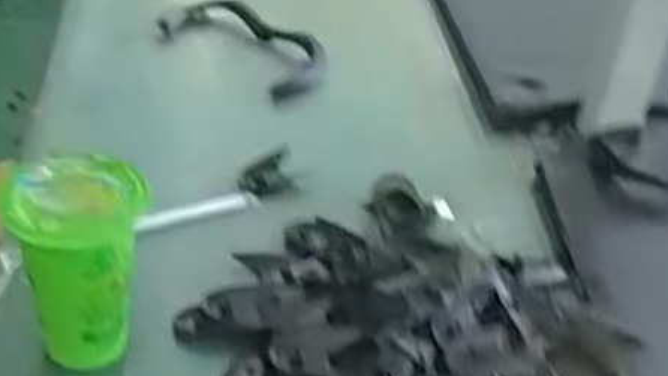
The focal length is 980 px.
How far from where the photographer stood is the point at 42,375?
0.633 meters

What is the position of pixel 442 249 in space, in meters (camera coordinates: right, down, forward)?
(0.084, 0.047, 0.758)

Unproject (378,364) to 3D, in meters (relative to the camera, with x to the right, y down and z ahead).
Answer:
(0.030, 0.120, 0.668)

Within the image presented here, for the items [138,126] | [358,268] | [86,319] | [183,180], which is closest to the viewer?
[86,319]

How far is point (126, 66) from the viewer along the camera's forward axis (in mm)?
976

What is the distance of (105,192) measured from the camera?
58.9cm

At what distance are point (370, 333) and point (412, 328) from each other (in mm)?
29

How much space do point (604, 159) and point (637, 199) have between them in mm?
61

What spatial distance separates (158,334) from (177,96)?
1.060ft

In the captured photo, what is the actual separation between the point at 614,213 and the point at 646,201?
0.095 feet

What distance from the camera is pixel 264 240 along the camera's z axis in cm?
77.4

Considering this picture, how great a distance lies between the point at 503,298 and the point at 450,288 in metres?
0.039

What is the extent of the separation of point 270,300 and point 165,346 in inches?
3.31

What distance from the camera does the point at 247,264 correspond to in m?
0.739

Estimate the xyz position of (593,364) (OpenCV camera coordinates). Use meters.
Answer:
(0.178, 0.121, 0.678)

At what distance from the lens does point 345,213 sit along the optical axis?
79.1cm

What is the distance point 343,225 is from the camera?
0.784 metres

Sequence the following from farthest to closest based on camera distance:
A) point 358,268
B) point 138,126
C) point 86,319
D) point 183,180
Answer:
point 138,126, point 183,180, point 358,268, point 86,319

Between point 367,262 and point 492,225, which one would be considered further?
point 492,225

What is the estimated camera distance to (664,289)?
0.731 metres

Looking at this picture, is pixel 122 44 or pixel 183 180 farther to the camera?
pixel 122 44

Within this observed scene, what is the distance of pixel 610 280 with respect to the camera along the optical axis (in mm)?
738
